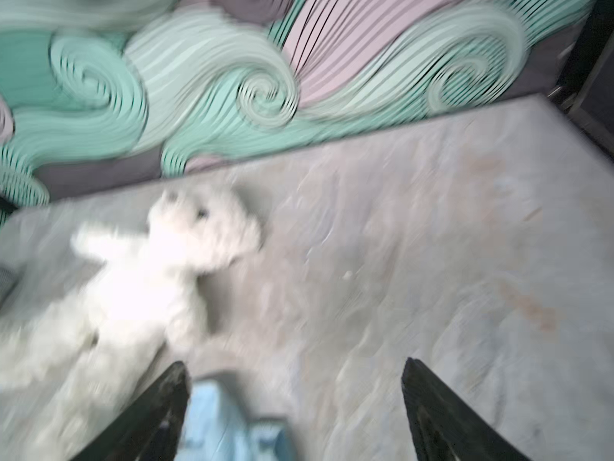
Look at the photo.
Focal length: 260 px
depth from camera for the bear at pixel (155, 271)
Give it in millimeters. Reply in plain English.

The bear at pixel (155, 271) is at a depth of 292 mm.

What is the distance between the camera and the garment at pixel (220, 419), in millimeters? Reply in plain English.

The garment at pixel (220, 419) is at a depth of 258 mm.

delta depth the surface at (129, 254) vs the surface at (511, 406), in millimeters? Reply in plain English.

Compared with the surface at (511, 406), the surface at (129, 254) is farther from the lens by 85 mm.

